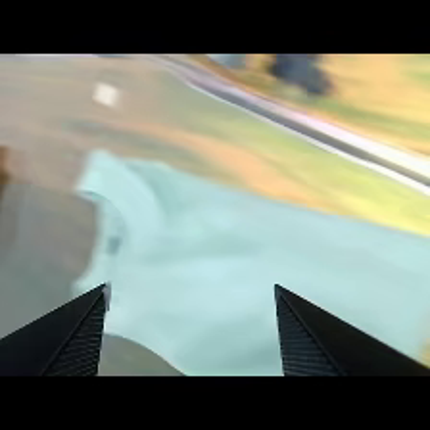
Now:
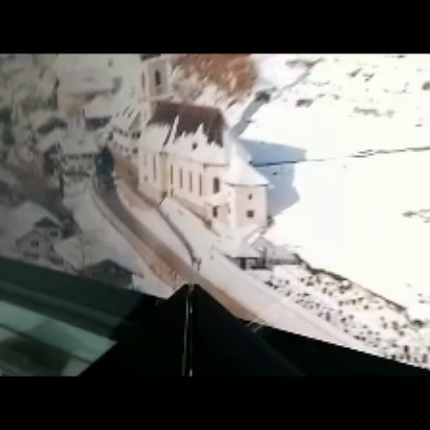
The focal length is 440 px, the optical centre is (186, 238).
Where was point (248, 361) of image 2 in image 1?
on the gripper
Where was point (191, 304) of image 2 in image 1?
on the gripper
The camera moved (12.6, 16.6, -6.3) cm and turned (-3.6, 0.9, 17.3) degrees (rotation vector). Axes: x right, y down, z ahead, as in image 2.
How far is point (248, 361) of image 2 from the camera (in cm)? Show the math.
Match in image 1: it moves with the camera, so can't triangulate
Depth by eye ~ 12.8 cm
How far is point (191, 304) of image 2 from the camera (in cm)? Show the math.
Match in image 1: it moves with the camera, so can't triangulate
Depth by eye ~ 17.3 cm
